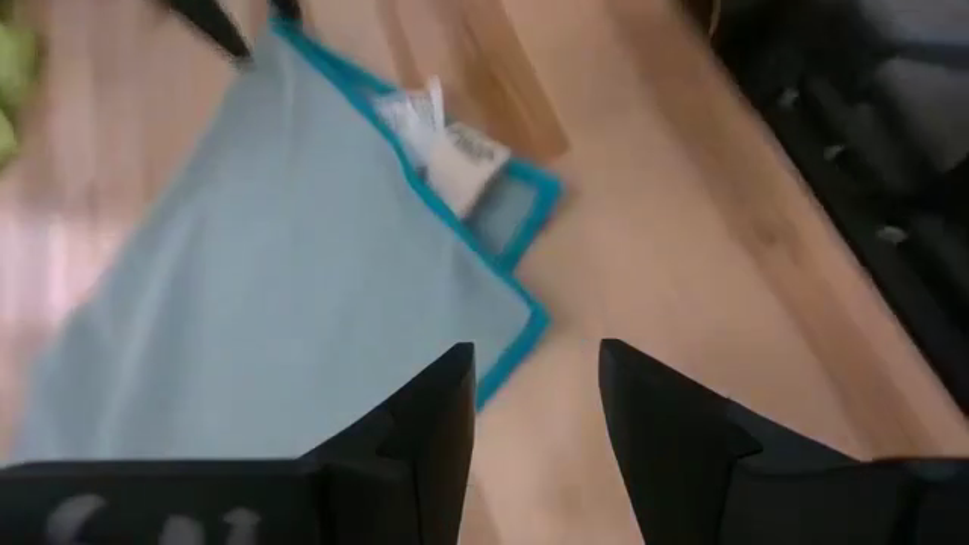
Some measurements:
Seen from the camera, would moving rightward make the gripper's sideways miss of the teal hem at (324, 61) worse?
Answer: yes
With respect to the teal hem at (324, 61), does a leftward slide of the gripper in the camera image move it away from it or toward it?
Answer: toward it
